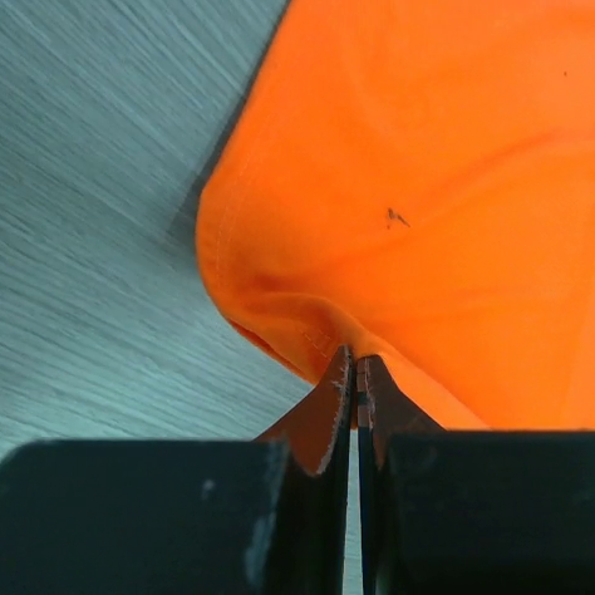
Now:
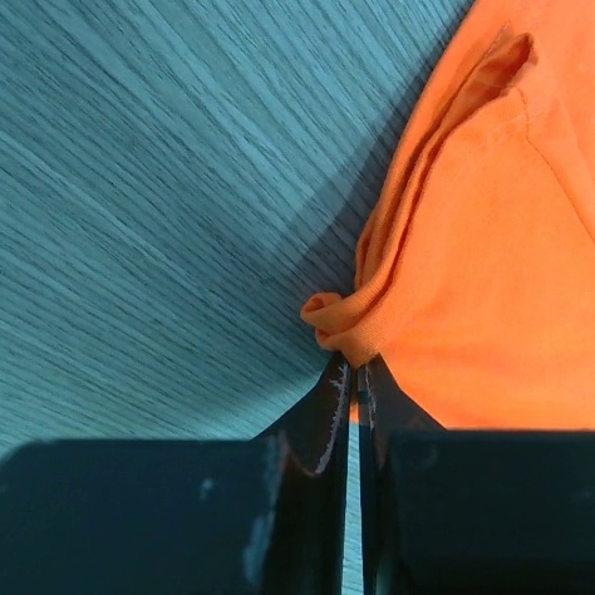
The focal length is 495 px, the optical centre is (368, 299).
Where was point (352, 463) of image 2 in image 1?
moved
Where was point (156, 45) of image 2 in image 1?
out of view
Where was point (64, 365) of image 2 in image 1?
out of view
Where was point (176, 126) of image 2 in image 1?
out of view
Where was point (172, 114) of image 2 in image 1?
out of view
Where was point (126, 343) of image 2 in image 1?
[5, 95]
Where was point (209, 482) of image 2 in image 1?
on the gripper
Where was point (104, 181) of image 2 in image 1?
out of view
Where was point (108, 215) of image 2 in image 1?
out of view
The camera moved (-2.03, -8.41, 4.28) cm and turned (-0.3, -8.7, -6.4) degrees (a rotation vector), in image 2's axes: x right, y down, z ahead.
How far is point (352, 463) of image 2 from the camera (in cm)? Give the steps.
Same point in image 1: it moved, so can't triangulate
Estimated depth ≈ 8.2 cm
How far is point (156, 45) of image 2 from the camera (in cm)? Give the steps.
Same point in image 1: out of view, so can't triangulate
Estimated depth ≈ 10.3 cm
